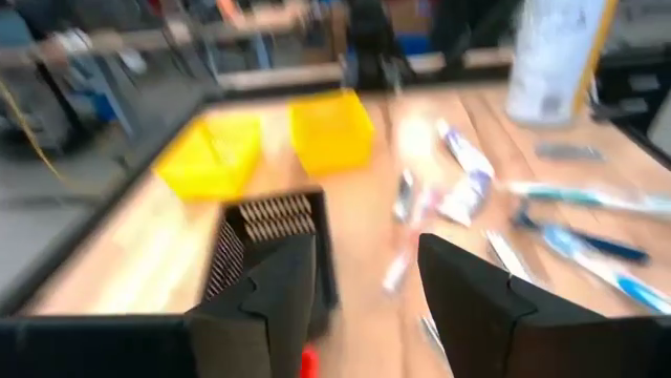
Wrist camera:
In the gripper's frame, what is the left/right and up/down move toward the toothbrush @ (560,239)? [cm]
right: 20.8 cm, down: 10.2 cm
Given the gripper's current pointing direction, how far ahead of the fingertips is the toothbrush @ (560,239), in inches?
7.9 in
